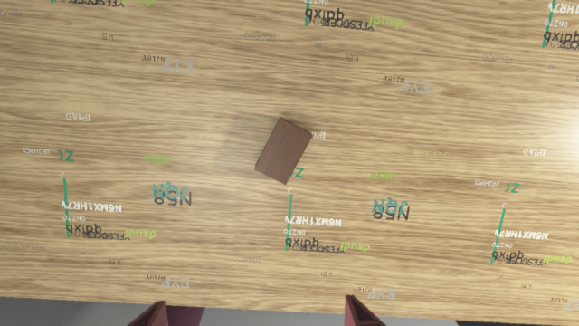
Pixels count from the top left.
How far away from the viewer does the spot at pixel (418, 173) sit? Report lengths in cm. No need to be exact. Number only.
45
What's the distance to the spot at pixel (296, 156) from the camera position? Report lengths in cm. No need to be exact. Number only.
42
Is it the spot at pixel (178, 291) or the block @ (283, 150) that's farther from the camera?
spot at pixel (178, 291)
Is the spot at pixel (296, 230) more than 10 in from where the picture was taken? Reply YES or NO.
YES
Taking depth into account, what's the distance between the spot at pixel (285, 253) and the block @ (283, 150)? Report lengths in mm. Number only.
148
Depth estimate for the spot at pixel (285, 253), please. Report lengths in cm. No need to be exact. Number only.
47
